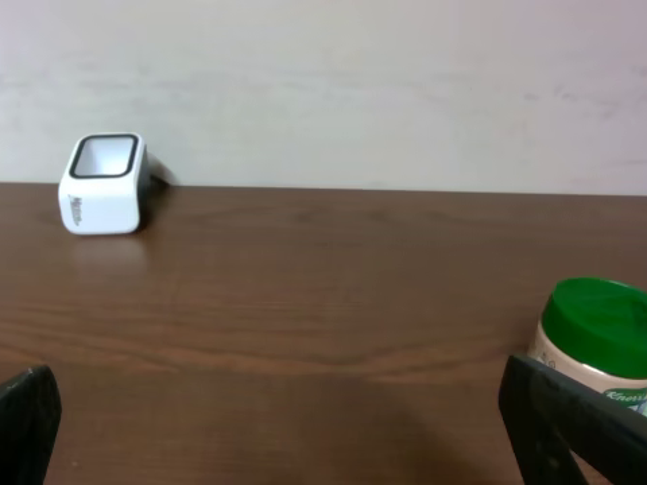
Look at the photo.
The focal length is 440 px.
### Please find the distance between the bottle near 613,342 and the gripper's fingertips.
A: 89 mm
B: 231 mm
C: 143 mm
D: 55 mm
B: 231 mm

